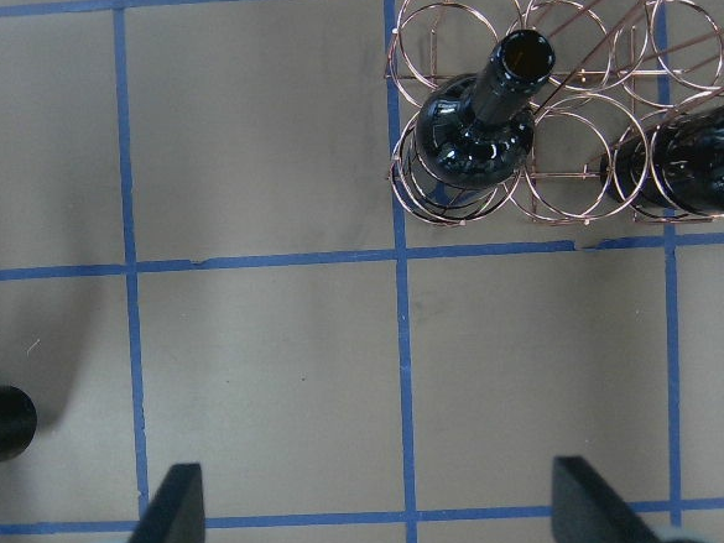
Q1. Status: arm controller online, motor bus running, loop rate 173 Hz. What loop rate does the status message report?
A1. 173 Hz

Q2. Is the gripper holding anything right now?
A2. No, the gripper doesn't appear to be holding or touching anything.

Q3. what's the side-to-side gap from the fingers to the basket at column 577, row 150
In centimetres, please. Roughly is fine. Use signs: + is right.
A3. 20

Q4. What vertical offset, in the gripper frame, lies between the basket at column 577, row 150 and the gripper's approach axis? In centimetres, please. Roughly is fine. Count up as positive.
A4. 12

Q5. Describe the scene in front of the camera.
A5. A plain grey surface is marked into a grid with blue lines. Near the top right is a copper-coloured wire rack made of rings, with dark glossy bottles in it. Part of a dark round object shows at the left edge, and two blurry gripper tips are at the bottom.

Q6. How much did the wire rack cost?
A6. Can't tell from the photo.

